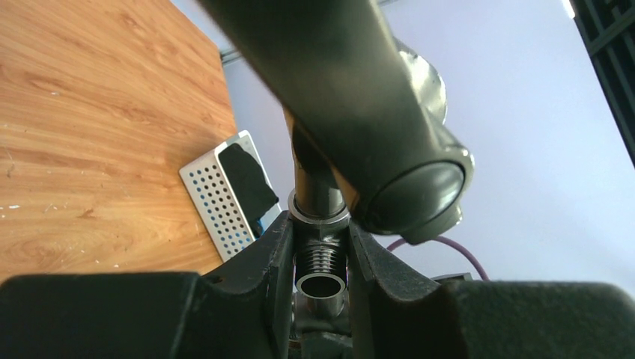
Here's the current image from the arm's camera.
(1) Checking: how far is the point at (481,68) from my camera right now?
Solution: 86.1 centimeters
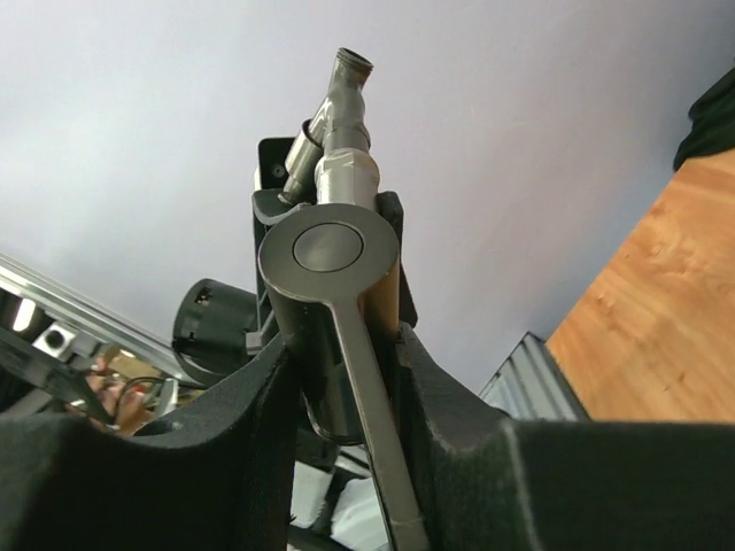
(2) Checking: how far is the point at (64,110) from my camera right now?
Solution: 62.8 centimeters
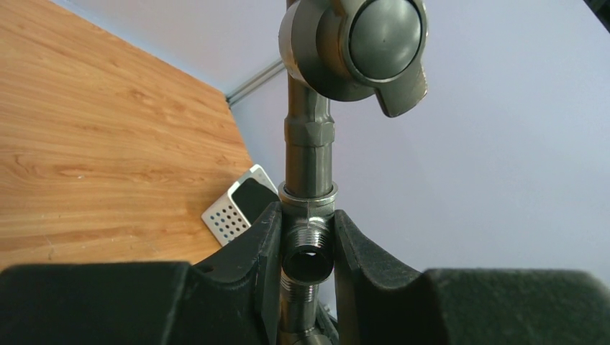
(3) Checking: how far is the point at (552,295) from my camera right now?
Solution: 3.2 centimeters
